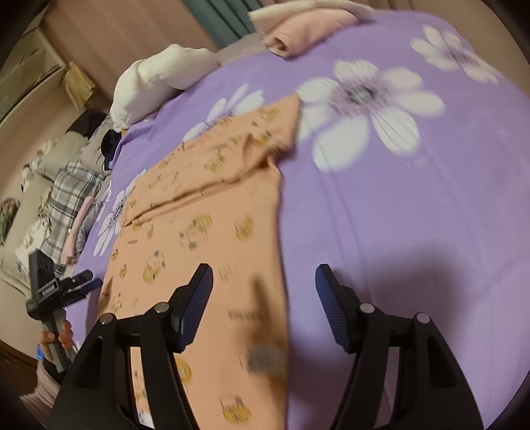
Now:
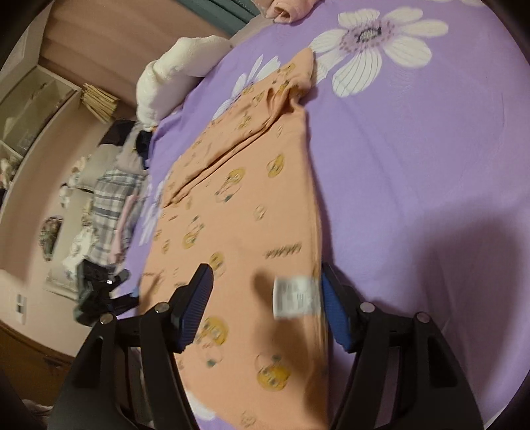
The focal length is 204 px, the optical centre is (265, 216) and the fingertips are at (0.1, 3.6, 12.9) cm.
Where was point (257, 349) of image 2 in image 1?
[222, 389]
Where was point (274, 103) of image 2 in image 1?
[250, 155]
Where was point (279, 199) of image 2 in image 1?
[246, 267]
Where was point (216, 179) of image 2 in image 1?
[181, 218]
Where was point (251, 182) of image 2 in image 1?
[218, 237]
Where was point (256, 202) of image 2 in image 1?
[223, 262]
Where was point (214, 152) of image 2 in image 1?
[182, 189]
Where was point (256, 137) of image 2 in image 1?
[227, 187]
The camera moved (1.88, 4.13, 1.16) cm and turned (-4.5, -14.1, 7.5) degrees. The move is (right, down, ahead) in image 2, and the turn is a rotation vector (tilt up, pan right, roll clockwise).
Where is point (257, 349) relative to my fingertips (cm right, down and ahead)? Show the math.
Match in image 1: (222, 389)
Lens distortion: too large to triangulate
Depth by eye: about 11.6 cm
Right of the camera: about -0.6 cm
Down from the camera: about 8.9 cm
From the fingertips = (right, down, depth) - fingertips = (-0.6, 8.9, 11.6) - (0.1, 3.6, 12.9) = (-0.7, 5.3, -1.3) cm
Would closing now pinch that exact spot? no
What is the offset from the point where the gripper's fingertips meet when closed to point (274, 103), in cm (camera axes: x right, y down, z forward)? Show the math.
Match in image 1: (250, 155)
Lens distortion: too large to triangulate
Depth by eye: about 21.9 cm
Right of the camera: about 1.0 cm
Down from the camera: about -13.7 cm
From the fingertips = (right, down, depth) - fingertips = (1.0, -13.7, 21.9) - (0.1, 3.6, 12.9) = (0.9, -17.3, 9.0) cm
Would closing now pinch that exact spot? no
